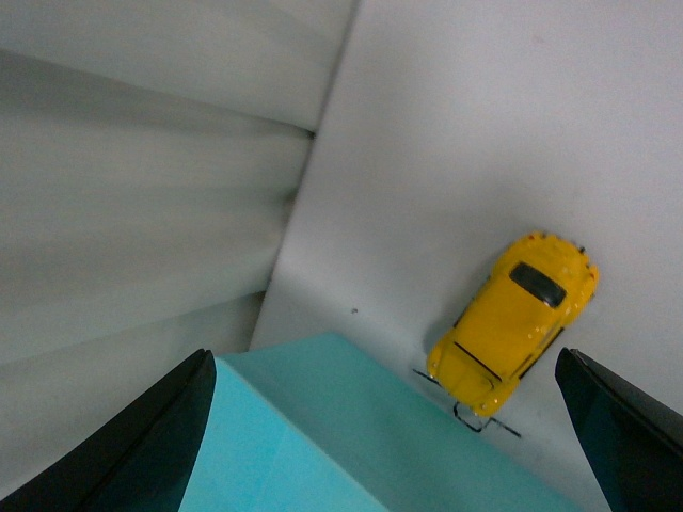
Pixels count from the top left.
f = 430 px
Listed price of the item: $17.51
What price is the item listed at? The item is listed at $17.51.
Which lies at the greater depth: the point at (392, 274) or the point at (528, 338)? the point at (392, 274)
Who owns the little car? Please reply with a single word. Unknown
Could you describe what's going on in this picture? A small yellow toy car sits on a pale, flat surface, with a bright turquoise object in front of it. Pale, folded material that looks like a curtain hangs along the left side. Two dark gripper fingers reach in from the lower corners.
I'd like the distance from the camera to the point located at (342, 437). A rough figure will do. 8 in
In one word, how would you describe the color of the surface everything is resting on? White
Is the camera closer to the yellow beetle toy located at (514, 318) than to the point at (319, 160)? yes
